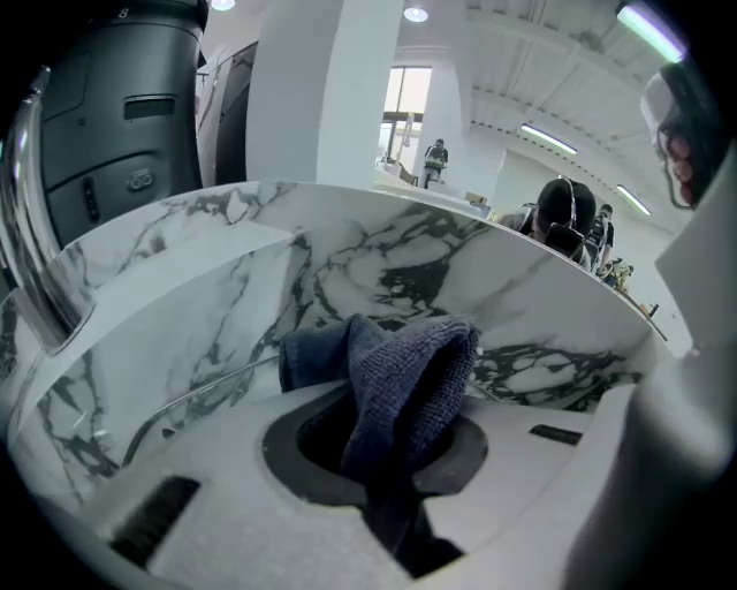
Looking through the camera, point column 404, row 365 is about 6.6 cm away.
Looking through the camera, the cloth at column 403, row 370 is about 6.5 cm away.
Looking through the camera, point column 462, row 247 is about 9.8 cm away.
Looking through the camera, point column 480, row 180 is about 340.8 cm away.
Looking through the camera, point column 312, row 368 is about 10.5 cm away.
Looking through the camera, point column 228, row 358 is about 11.1 cm away.
